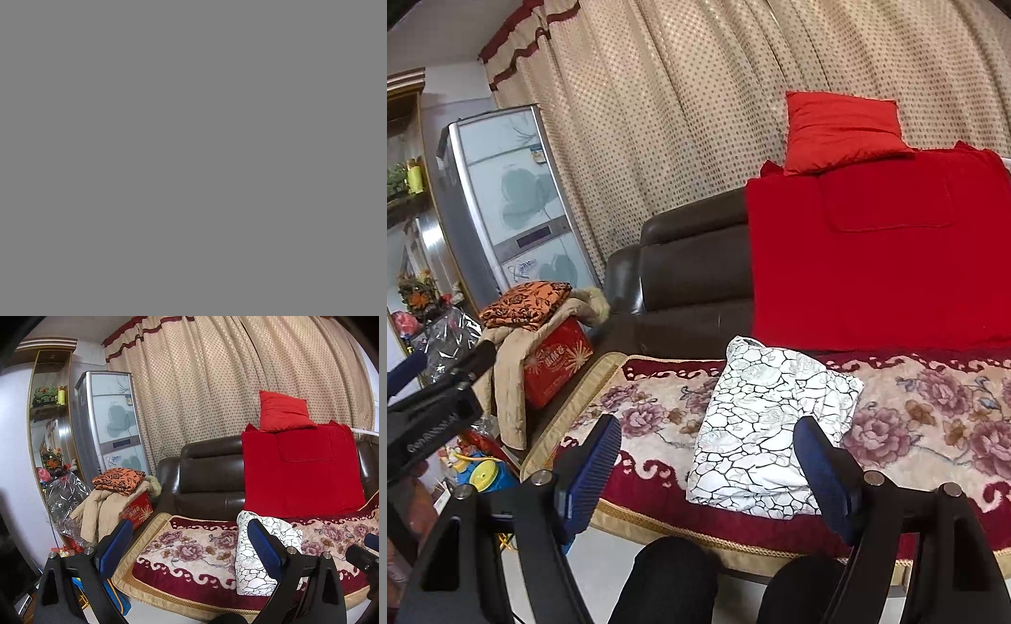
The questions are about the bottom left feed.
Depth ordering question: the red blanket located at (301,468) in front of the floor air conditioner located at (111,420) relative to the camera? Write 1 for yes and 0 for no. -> 1
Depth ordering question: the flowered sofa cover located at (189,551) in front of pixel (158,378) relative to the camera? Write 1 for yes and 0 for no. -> 1
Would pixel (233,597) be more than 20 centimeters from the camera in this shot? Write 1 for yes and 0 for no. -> 1
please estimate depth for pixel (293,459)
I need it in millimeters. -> About 685 millimeters
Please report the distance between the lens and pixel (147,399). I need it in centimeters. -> About 114.9 centimeters
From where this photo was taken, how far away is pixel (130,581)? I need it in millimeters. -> About 489 millimeters
